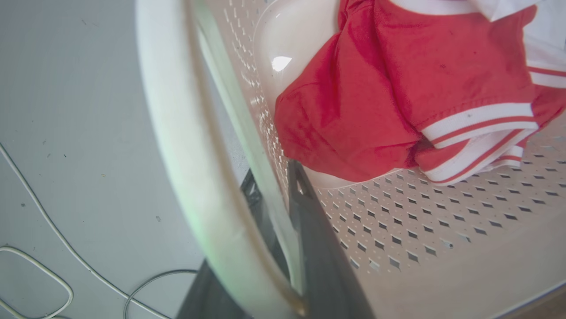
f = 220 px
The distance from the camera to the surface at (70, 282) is 19 inches.
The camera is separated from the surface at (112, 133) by 17 inches.
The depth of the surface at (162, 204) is 18 inches.
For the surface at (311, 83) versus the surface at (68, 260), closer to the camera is the surface at (311, 83).
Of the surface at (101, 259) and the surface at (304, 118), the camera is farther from the surface at (101, 259).
